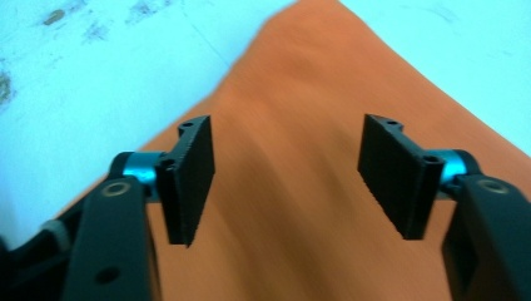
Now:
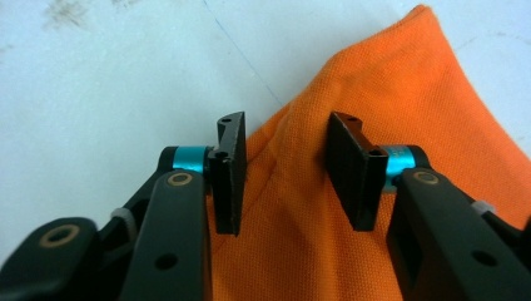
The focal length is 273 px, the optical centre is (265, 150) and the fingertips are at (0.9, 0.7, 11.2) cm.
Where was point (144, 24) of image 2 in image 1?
[144, 34]
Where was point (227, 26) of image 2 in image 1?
[199, 28]
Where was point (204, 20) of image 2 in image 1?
[184, 26]
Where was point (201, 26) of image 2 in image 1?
[181, 31]
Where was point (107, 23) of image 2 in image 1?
[121, 36]
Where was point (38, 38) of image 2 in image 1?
[77, 51]
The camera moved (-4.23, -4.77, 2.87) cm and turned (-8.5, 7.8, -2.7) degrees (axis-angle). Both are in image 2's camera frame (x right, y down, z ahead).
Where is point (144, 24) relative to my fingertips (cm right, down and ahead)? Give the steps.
Same point in image 1: (144, 34)
Lens distortion: small
Corrected for the turn = (144, 34) rotated by (8.5, -7.8, 2.7) degrees = (91, -37)
Shift in y = -37 - 24 = -61 px
Pixels from centre = -37 - 150 = -187 px
Depth = (focal length * move down - pixels from centre * move ahead) / shift = (273 * (-4.77) - (-187) * 2.87) / (-61) = (-1302.21 - (-536.69)) / (-61) = -765.52 / (-61) = 12.5 cm
Right of the camera = (x - centre x) * depth / focal length = (144 - 265) * 12.5 / 273 = -5.5 cm
Down from the camera = (y - centre y) * depth / focal length = (24 - 150) * 12.5 / 273 = -5.8 cm
Offset = (right, down, depth) - fingertips = (-5.5, -5.8, 12.5) - (0.9, 0.7, 11.2) = (-6.4, -6.5, 1.3) cm
Would the fingertips close on that exact spot? no
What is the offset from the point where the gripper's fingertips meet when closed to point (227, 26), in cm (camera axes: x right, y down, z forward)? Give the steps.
Same point in image 1: (199, 28)
Lens distortion: small
Corrected for the turn = (199, 28) rotated by (8.5, -7.8, 2.7) degrees = (158, -36)
Shift in x = 158 - 227 = -69 px
Pixels from centre = 158 - 265 = -107 px
Depth = (focal length * move right - pixels from centre * move ahead) / shift = (273 * (-4.23) - (-107) * 2.87) / (-69) = (-1154.79 - (-307.09)) / (-69) = -847.7 / (-69) = 12.3 cm
Right of the camera = (x - centre x) * depth / focal length = (227 - 265) * 12.3 / 273 = -1.7 cm
Down from the camera = (y - centre y) * depth / focal length = (26 - 150) * 12.3 / 273 = -5.6 cm
Offset = (right, down, depth) - fingertips = (-1.7, -5.6, 12.3) - (0.9, 0.7, 11.2) = (-2.6, -6.3, 1.1) cm
Would the fingertips close on that exact spot? no
